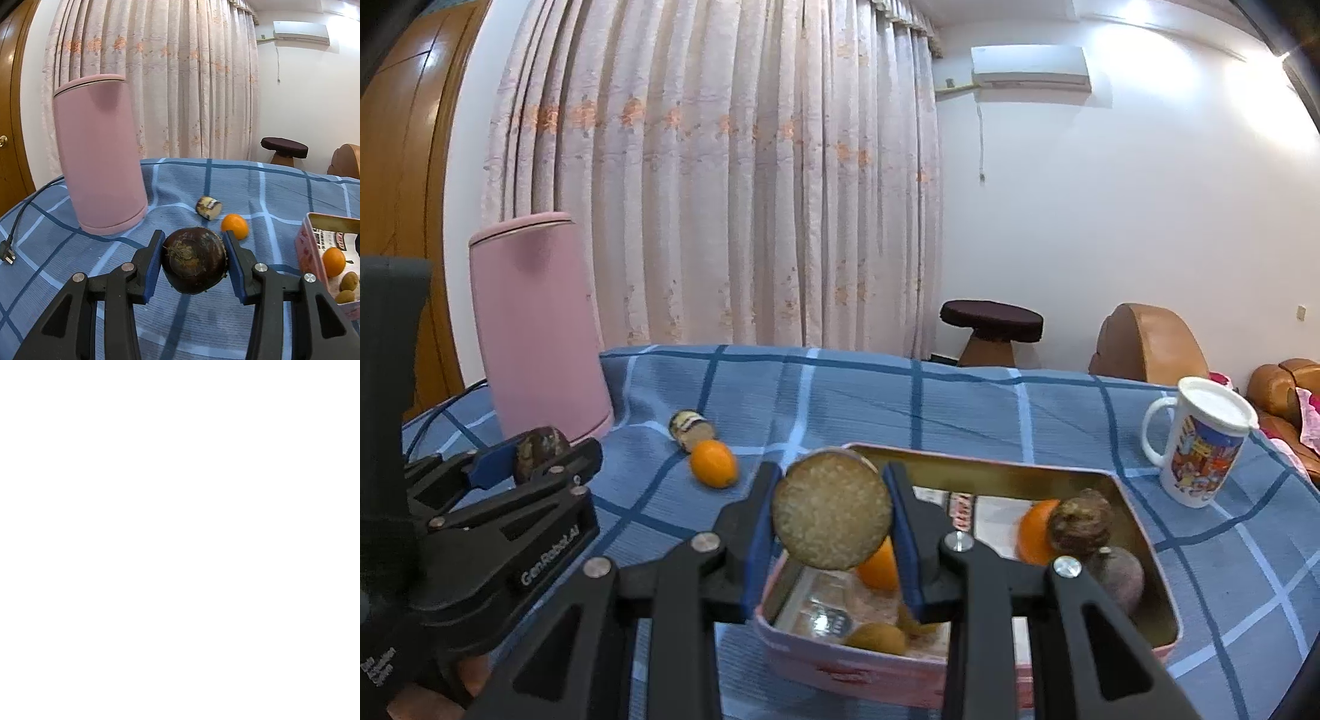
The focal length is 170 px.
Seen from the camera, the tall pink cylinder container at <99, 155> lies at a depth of 0.202 m.
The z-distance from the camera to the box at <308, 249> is 0.145 m.
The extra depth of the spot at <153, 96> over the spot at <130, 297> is 0.994 m.
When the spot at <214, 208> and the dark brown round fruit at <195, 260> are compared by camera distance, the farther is the spot at <214, 208>.
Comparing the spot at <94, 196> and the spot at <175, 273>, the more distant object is the spot at <94, 196>.
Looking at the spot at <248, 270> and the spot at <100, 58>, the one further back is the spot at <100, 58>.
